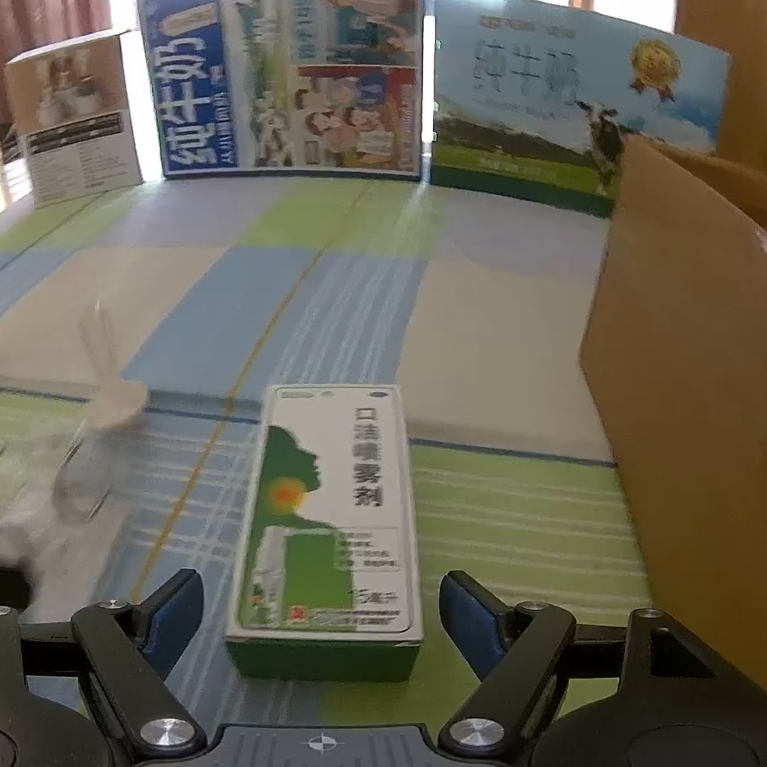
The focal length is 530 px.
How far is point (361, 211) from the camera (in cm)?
40.6
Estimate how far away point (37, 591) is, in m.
0.179
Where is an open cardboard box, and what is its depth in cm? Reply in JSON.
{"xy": [747, 417], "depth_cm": 10.9}
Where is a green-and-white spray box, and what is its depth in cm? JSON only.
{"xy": [330, 523], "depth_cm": 14.6}
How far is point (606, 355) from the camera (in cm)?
21.9
